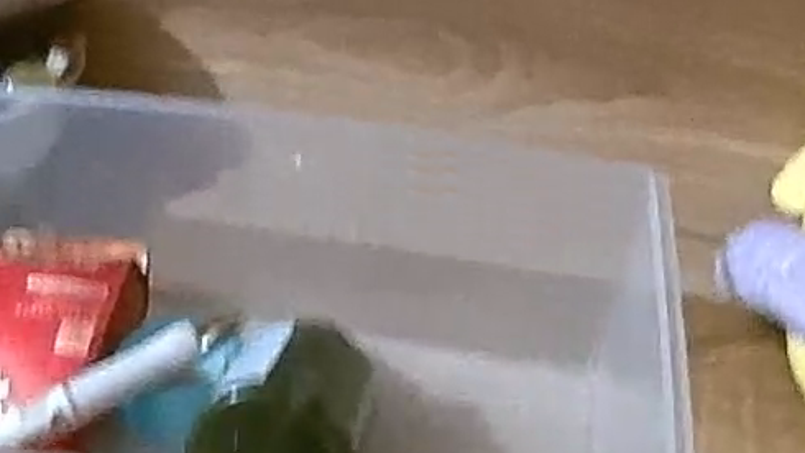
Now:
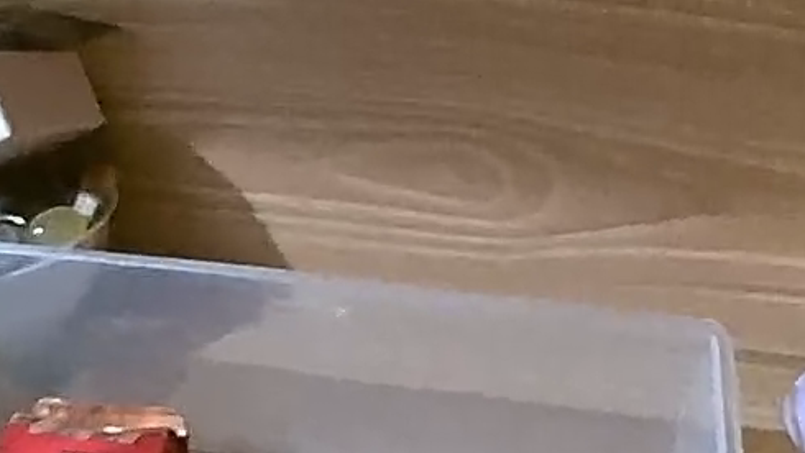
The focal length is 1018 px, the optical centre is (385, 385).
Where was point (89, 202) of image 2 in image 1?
[59, 61]
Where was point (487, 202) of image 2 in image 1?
[438, 78]
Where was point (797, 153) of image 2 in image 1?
[733, 41]
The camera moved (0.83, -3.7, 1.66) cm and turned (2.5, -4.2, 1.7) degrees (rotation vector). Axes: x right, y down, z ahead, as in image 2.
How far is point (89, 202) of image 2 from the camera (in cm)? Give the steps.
Same point in image 1: (59, 61)
Lens distortion: too large to triangulate
Depth ~ 35.3 cm
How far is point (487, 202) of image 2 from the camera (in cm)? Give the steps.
Same point in image 1: (438, 78)
Lens distortion: too large to triangulate
Depth ~ 37.4 cm
